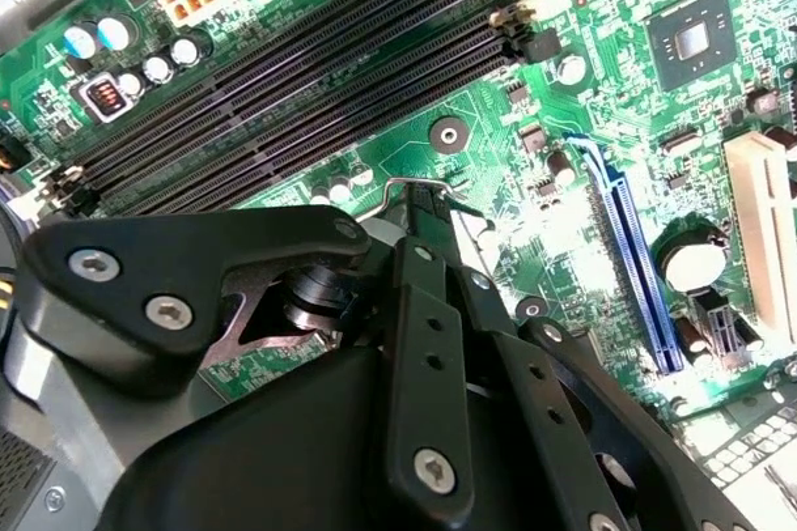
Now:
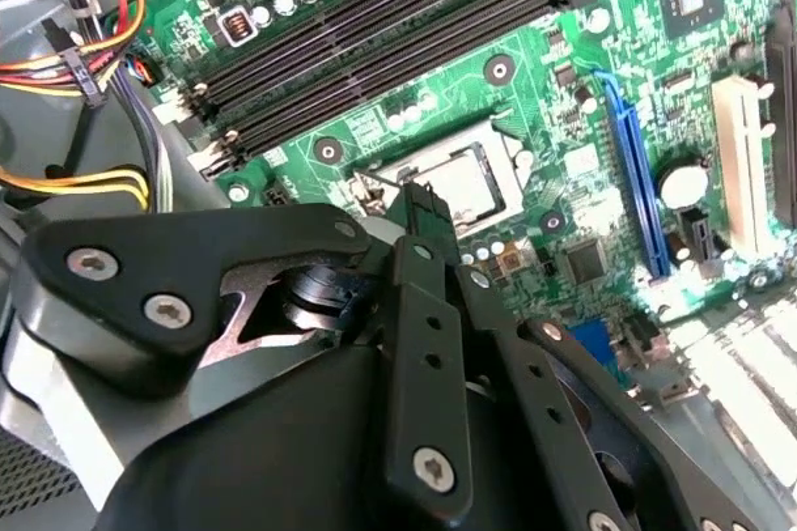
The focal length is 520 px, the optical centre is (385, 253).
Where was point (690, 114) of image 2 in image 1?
[698, 179]
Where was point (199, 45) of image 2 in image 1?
[70, 119]
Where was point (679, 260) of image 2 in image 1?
[693, 353]
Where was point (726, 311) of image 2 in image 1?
[757, 406]
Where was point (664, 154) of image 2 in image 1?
[667, 228]
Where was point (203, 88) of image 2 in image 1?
[78, 171]
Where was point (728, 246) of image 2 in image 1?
[755, 336]
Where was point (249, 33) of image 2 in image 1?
[122, 105]
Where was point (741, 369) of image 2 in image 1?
[780, 492]
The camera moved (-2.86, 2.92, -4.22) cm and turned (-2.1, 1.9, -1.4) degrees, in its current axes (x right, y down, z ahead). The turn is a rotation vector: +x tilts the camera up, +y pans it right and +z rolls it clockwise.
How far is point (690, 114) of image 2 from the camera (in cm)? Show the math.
In image 1: (698, 179)
Lens distortion: small
Without the rotation = (698, 179) rotated by (2.1, -1.9, 1.4) degrees = (679, 168)
Shift in y = 168 - 114 = 54 px
Pixels from centre = 168 - 253 = -85 px
Depth = (focal length * move down - pixels from centre * move ahead) / shift = (520 * 2.92 - (-85) * (-4.22)) / 54 = (1518.4 - 358.7) / 54 = 1159.7 / 54 = 21.5 cm
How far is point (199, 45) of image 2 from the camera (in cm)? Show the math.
In image 1: (70, 119)
Lens distortion: small
Without the rotation = (70, 119) rotated by (2.1, -1.9, 1.4) degrees = (46, 87)
Shift in x = 46 - 199 = -153 px
Pixels from centre = 46 - 385 = -339 px
Depth = (focal length * move right - pixels from centre * move ahead) / shift = (520 * (-2.86) - (-339) * (-4.22)) / (-153) = (-1487.2 - 1430.58) / (-153) = -2917.78 / (-153) = 19.1 cm
